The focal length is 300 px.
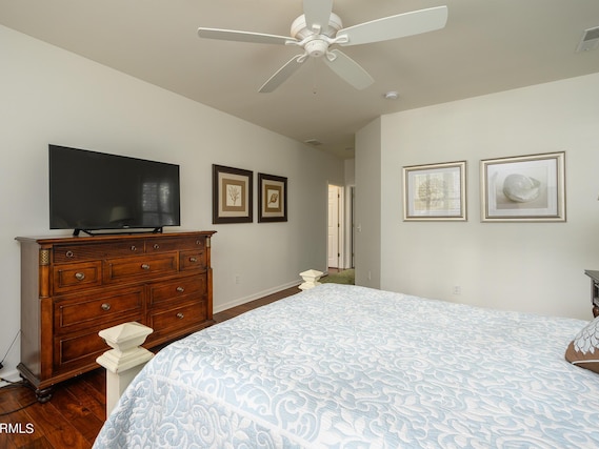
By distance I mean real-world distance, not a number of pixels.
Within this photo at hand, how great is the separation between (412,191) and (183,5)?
3.09 metres

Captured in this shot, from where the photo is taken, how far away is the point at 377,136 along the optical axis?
4.10m

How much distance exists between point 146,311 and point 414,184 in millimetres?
3305

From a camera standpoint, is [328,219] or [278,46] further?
[328,219]

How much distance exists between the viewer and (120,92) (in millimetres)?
2729

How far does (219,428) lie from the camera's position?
86cm

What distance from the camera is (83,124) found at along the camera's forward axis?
8.14ft

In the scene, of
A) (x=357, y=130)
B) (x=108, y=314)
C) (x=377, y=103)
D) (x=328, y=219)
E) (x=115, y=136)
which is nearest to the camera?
(x=108, y=314)

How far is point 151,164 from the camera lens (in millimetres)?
2670

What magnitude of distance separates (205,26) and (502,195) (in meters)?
3.36

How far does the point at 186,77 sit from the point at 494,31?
2.59m

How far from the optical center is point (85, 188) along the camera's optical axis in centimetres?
219

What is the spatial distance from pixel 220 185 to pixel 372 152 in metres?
2.15

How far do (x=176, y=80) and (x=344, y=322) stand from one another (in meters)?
2.79

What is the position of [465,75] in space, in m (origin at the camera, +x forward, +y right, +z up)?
(2.92, 1.59, 1.44)

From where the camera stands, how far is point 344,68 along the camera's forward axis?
200 centimetres

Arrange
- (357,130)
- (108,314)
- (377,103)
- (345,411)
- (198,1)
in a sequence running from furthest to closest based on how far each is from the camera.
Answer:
(357,130), (377,103), (108,314), (198,1), (345,411)

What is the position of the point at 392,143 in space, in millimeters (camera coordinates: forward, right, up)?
(3955, 1208, 1065)

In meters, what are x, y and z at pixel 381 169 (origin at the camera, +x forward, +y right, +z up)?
(4.03, 1.09, 0.73)

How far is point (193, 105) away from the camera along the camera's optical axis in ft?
11.2

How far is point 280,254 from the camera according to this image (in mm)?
4904

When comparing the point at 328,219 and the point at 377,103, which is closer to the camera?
the point at 377,103

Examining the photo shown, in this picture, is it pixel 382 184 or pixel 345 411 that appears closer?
pixel 345 411
